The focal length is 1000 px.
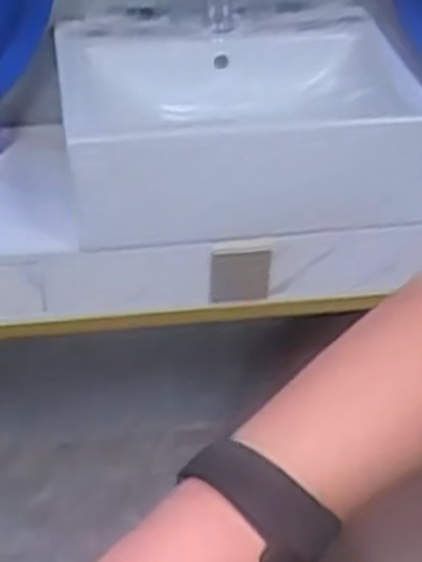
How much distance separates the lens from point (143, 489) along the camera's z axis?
2108mm

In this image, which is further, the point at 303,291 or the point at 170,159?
the point at 303,291

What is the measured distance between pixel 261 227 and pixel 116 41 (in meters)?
0.413

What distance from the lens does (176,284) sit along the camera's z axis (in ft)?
4.875

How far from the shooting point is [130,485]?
2107mm

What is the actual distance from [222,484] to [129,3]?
140.4cm

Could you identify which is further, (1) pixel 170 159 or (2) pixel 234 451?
(1) pixel 170 159

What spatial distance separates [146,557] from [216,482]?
4.1cm

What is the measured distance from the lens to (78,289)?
1490mm

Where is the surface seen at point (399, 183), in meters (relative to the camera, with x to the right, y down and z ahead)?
(0.272, -0.137, 1.485)

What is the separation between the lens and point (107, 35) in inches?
65.92

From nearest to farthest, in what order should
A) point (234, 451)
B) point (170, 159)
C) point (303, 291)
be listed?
point (234, 451) → point (170, 159) → point (303, 291)

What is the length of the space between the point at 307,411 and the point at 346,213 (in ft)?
3.606

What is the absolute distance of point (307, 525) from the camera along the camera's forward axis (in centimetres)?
38.5

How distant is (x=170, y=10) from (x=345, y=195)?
43.6 centimetres

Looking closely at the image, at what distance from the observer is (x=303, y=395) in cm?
41.3

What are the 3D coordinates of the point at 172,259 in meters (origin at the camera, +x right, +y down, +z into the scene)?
(-0.056, -0.029, 1.471)

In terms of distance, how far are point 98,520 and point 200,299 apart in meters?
0.747

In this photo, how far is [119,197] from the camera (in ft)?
4.728

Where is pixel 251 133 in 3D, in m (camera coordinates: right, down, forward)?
(0.053, -0.193, 1.384)

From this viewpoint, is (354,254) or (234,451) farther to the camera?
(354,254)

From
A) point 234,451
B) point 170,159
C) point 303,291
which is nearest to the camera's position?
point 234,451

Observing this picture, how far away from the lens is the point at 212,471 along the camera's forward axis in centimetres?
39.3
